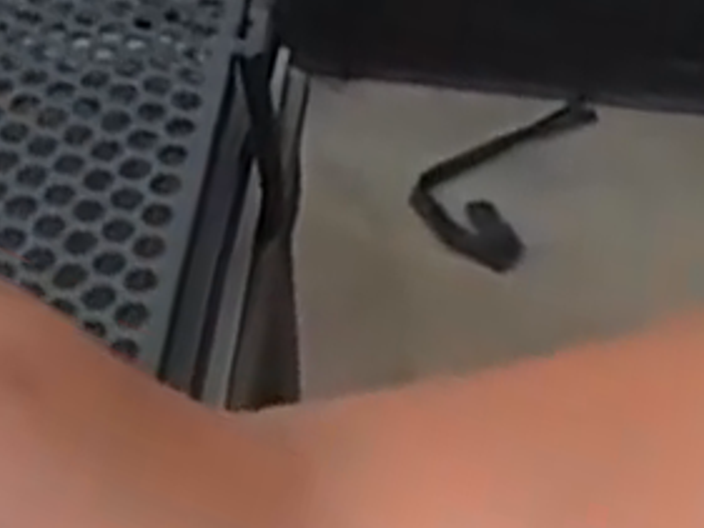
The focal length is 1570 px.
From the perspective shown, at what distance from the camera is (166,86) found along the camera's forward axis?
0.44 metres

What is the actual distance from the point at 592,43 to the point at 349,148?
0.736 ft

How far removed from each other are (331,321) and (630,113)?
0.32m

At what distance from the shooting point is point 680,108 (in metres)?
1.34

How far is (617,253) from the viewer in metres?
1.23

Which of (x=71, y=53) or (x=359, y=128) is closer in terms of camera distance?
(x=71, y=53)

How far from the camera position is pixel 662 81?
52.10 inches

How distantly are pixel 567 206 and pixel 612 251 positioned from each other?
51 mm

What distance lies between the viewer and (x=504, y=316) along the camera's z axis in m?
1.21

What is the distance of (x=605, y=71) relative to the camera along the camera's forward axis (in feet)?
4.34

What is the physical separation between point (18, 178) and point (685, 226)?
0.91 metres

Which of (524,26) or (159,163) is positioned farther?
(524,26)

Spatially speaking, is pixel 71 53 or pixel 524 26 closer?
pixel 71 53

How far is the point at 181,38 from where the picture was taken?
0.45 m

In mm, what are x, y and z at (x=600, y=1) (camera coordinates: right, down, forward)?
(203, -216, 1277)

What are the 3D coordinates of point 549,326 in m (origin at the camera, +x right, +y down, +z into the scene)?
(0.152, 0.048, 1.207)

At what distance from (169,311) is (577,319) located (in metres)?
0.86

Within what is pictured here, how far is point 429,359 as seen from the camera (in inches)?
47.35

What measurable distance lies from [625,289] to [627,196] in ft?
0.27

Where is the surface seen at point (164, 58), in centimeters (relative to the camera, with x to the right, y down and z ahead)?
(-5.3, -5.8, 44.3)

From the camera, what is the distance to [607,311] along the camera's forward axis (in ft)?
3.97
